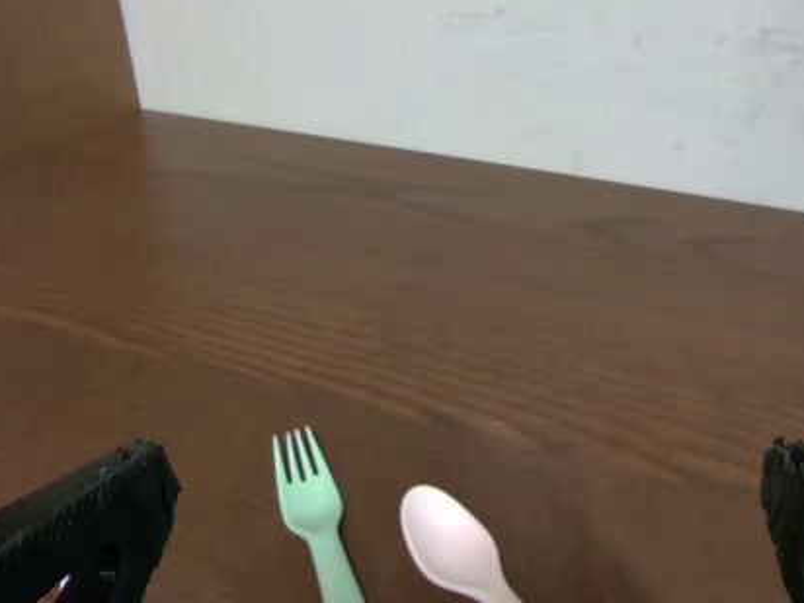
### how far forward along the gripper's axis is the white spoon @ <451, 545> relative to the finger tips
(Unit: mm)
Approx. 114 mm

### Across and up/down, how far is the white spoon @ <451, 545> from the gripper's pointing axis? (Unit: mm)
Left: 4 mm and down: 156 mm

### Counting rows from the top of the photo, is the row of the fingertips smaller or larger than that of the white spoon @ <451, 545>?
Smaller

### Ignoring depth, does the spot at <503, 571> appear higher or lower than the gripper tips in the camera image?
Lower

